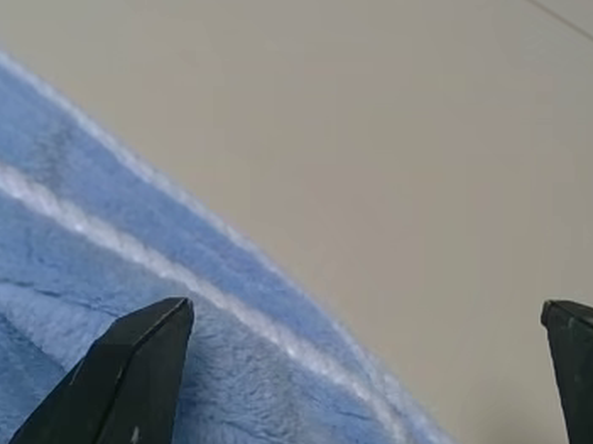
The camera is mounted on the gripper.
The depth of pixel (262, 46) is 28.9 cm.
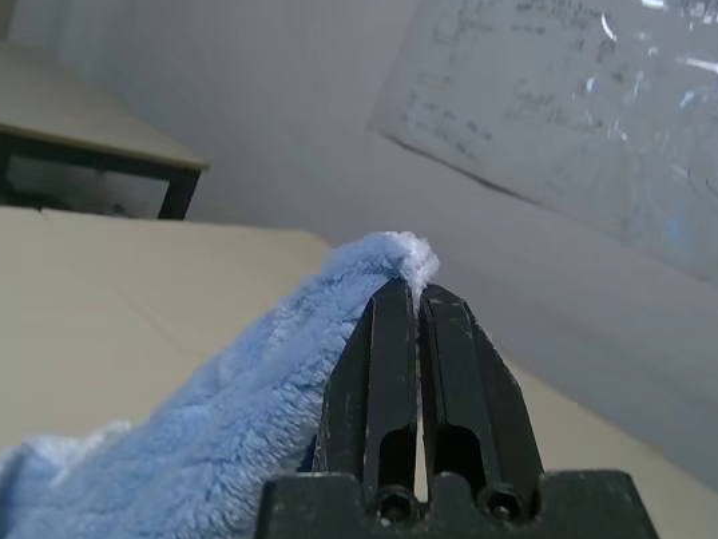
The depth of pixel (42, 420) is 40.6 cm.
